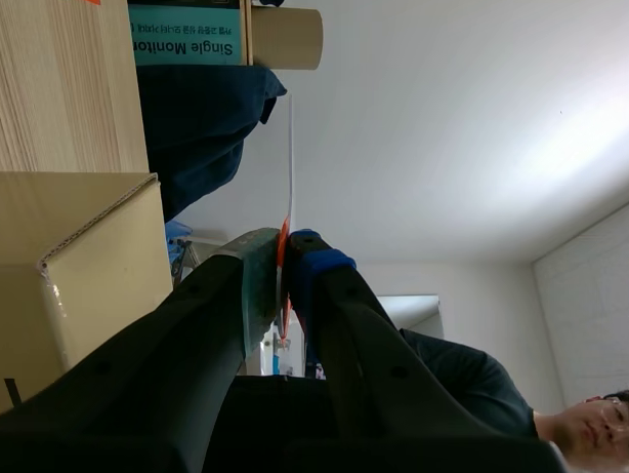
**Which of point (468, 151) or point (447, 64) is the shorter distance from the camera?**
point (447, 64)

**Which of point (595, 149) or point (56, 11) is the shorter distance from the camera?**
point (56, 11)

**Which of point (174, 249) or point (351, 145) is the shorter distance from the camera?**
point (351, 145)

**I'm checking: point (497, 175) further than 3.2 m from the camera?**
no

